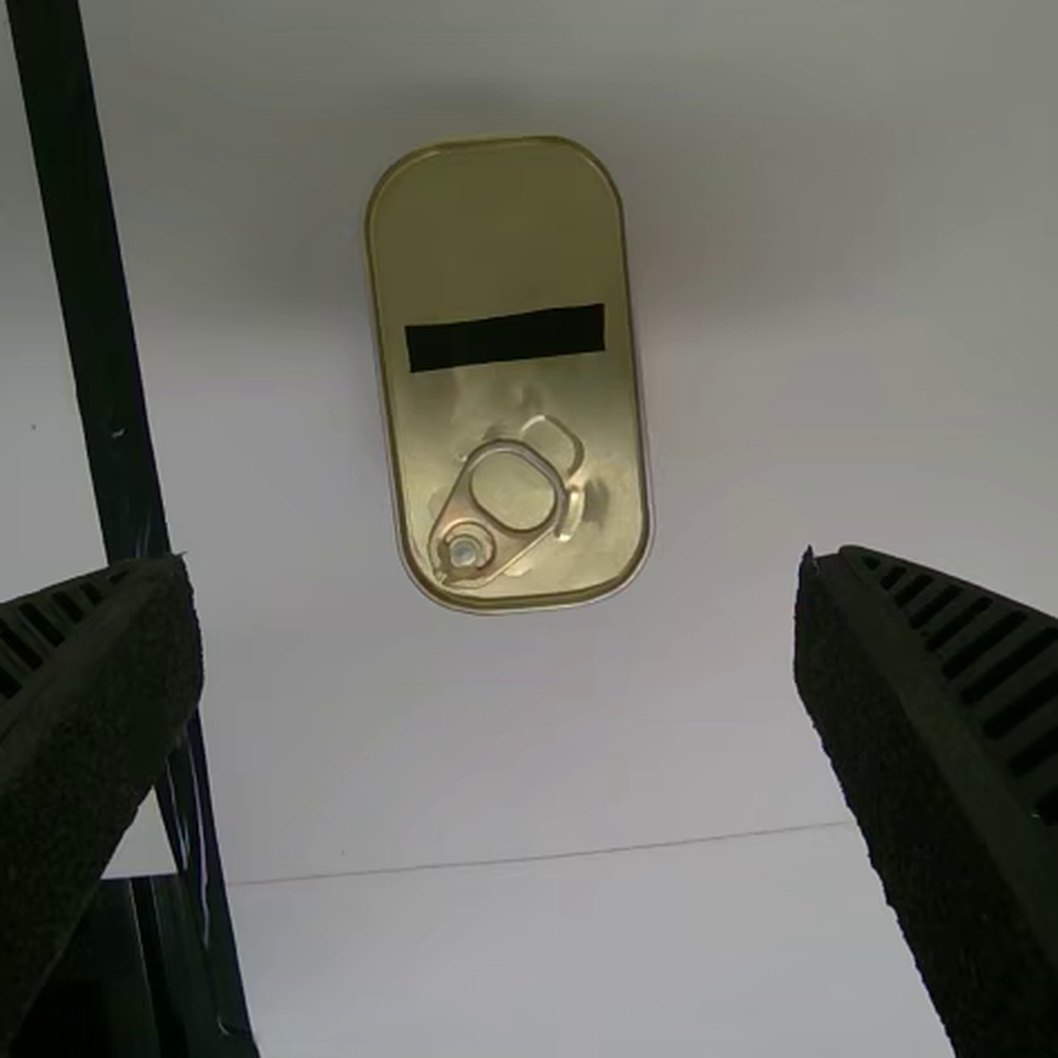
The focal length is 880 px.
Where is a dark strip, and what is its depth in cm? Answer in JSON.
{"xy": [565, 331], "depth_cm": 19.0}
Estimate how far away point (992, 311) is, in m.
0.24
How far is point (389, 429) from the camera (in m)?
0.19
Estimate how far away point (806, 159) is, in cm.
23.0
